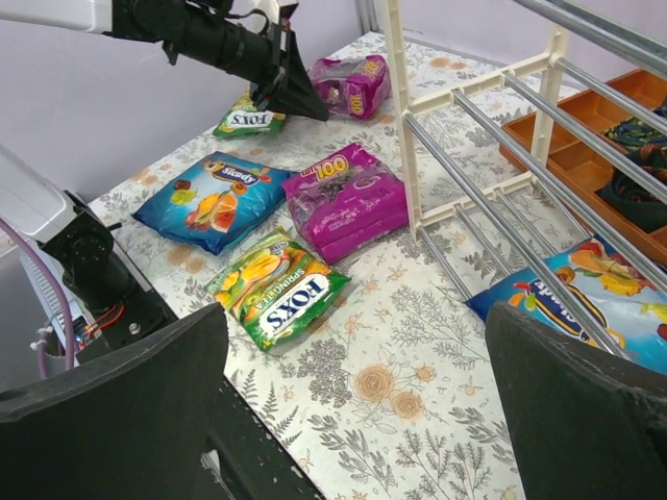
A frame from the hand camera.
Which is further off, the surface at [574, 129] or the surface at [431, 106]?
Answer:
The surface at [431, 106]
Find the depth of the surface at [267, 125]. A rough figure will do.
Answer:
81 cm
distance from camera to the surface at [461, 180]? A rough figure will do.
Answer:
37 cm
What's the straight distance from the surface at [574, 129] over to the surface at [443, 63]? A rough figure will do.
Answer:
56 cm
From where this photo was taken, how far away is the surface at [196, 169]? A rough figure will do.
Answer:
73 cm
